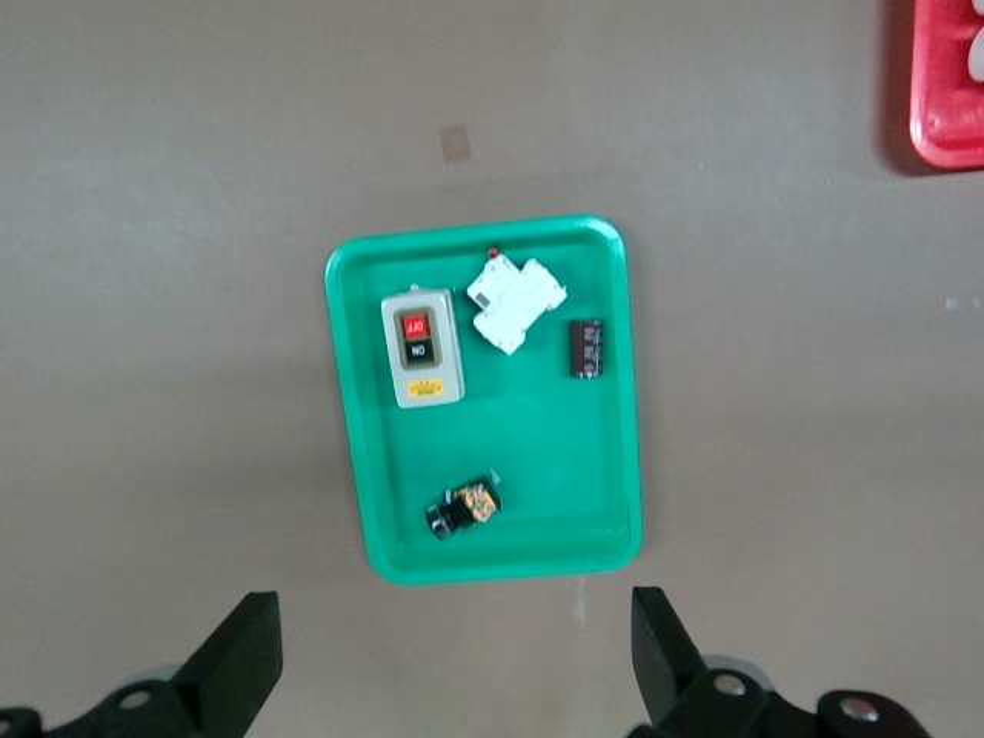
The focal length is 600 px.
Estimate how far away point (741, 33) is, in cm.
49.5
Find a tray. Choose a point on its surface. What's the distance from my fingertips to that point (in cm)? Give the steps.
Where the fingertips would meet: at (459, 600), depth ≈ 16.4 cm
Tray: at (558, 434), depth ≈ 57.0 cm
Forward = object depth - fingertip depth = 57.0 - 16.4 = 40.6 cm
Right of the fingertips ≈ 6.9 cm
Down from the fingertips ≈ -0.6 cm
Straight-line distance = sqrt(forward^2 + right^2 + down^2) = sqrt(40.6^2 + 6.9^2 + (-0.6)^2) = 41.2 cm
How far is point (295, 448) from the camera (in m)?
0.587
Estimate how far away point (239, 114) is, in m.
0.526
